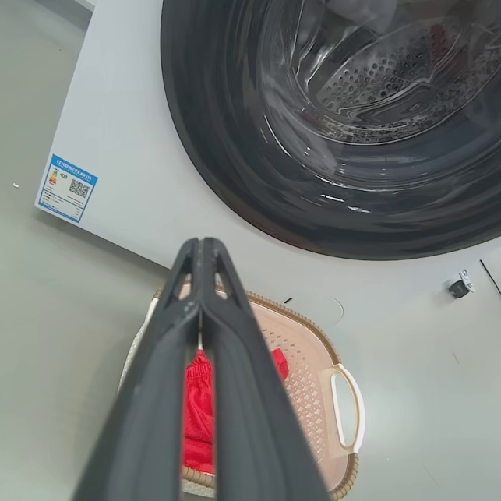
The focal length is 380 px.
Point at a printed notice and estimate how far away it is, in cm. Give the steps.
Position in the image: (68, 188)
Endpoints: (45, 179), (88, 199)
Size in pixels = √((88 − 45)² + (199 − 179)²) = 47 px
Physical size ≈ 7.0 cm
Distance from the camera = focal length × physical size / size in pixels = 380 × 7.0 / 47 = 56.6 cm
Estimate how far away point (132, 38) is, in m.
0.41
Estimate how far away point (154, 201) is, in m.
0.55
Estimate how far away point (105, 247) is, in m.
0.66
